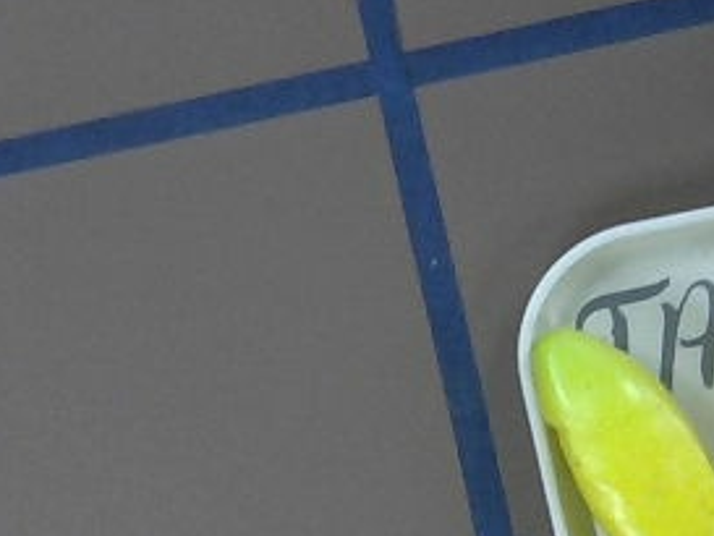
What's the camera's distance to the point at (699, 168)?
0.319 m.

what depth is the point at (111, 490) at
0.336 m.

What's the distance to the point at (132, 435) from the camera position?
0.334 m.

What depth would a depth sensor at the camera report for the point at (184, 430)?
0.333 m.

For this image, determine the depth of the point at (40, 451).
0.337 m.

